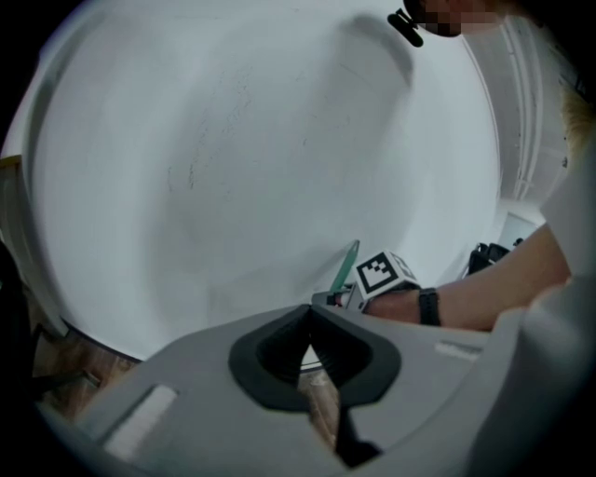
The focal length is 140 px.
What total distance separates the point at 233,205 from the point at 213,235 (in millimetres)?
56

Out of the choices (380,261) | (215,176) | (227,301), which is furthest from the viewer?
(227,301)

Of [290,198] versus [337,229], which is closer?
[290,198]

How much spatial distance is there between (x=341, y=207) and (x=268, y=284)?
19.9 cm

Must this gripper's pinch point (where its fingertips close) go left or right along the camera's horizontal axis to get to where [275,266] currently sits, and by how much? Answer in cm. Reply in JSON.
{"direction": "left", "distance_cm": 6.1}

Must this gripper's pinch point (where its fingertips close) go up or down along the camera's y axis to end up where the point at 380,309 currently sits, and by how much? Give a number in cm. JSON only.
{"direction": "down", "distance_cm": 4.5}

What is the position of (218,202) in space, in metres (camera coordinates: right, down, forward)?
(-0.121, -0.047, 0.176)

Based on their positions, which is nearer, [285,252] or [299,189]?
[299,189]

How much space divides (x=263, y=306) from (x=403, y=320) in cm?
25.9

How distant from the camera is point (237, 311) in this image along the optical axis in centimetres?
26.0

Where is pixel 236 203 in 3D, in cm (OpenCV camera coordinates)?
(-9.8, -4.6, 18.5)

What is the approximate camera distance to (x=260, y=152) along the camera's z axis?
0.555ft

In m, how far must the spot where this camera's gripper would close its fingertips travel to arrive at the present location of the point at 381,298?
0.117

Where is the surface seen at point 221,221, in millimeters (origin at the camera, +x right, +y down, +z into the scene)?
(-122, -21, 187)

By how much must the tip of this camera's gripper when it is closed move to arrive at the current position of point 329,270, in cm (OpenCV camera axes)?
(4.5, 2.2, 18.5)

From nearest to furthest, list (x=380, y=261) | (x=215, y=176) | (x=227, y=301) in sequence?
(x=215, y=176) → (x=380, y=261) → (x=227, y=301)

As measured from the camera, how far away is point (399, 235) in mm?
333

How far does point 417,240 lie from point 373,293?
0.343 metres

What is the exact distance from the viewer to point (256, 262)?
0.760 feet

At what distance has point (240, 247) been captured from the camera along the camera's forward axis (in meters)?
0.212

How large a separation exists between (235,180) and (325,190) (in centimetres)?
13.8

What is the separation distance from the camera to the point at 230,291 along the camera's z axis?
9.30 inches

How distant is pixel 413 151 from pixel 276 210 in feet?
1.092

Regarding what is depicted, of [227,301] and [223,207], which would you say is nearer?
[223,207]

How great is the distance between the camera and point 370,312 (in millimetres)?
169

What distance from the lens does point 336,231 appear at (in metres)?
0.261

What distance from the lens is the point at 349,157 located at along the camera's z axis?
0.212 meters
